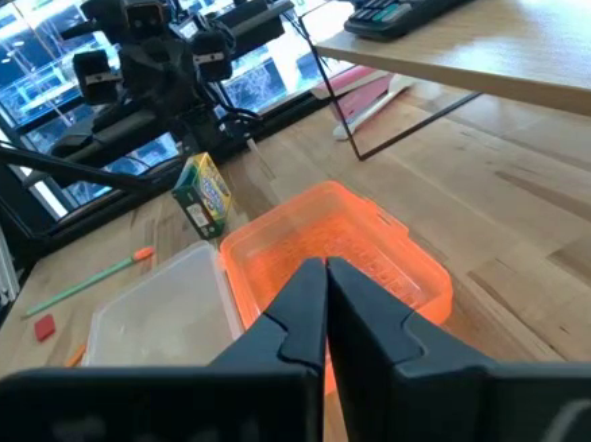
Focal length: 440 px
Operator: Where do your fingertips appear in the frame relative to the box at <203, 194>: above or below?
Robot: below
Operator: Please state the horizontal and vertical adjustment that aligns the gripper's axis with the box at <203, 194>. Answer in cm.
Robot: left 11.0 / down 11.8
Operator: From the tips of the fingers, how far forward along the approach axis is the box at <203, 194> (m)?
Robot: 0.387
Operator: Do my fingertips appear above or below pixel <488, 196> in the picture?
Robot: below
